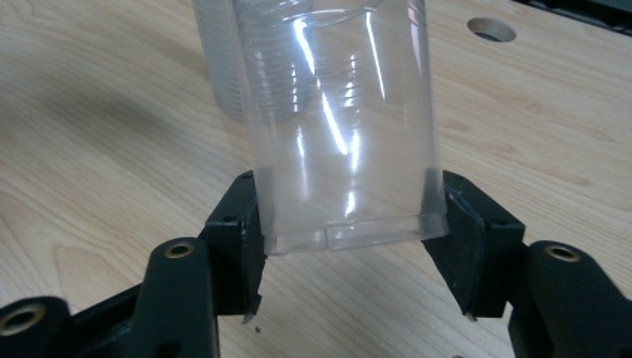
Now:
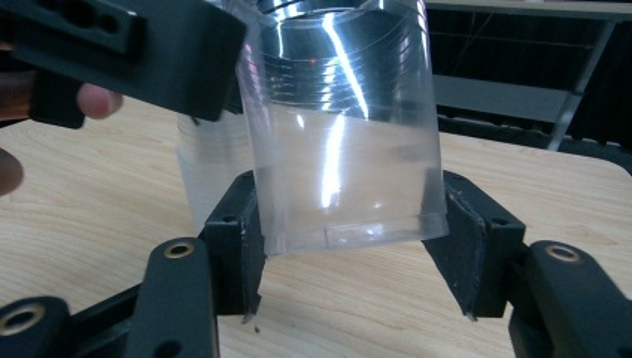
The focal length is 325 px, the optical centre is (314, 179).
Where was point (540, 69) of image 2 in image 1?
out of view
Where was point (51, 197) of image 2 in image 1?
[71, 17]
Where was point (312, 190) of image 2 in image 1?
moved
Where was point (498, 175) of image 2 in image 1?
[594, 73]
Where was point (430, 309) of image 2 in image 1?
hidden
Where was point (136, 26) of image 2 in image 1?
moved
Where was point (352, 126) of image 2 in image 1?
moved
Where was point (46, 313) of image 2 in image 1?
on the gripper
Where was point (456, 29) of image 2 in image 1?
out of view
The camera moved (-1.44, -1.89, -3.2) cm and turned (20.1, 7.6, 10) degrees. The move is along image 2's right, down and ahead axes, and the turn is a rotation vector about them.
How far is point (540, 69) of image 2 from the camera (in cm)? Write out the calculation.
Same point in image 1: out of view, so can't triangulate
Depth: about 160.0 cm
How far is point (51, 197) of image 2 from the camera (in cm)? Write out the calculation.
Same point in image 1: (71, 17)
Lens distortion: small
Corrected for the turn = (71, 17) rotated by (-20.1, -7.6, -10) degrees = (6, 179)
Parallax in x = 6 - 51 = -45 px
Pixels from centre = 6 - 314 = -308 px
Depth = (focal length * move right - pixels from centre * move ahead) / parallax = (325 * (-1.44) - (-308) * (-3.2)) / (-45) = (-468 - 985.6) / (-45) = -1453.6 / (-45) = 32.3 cm
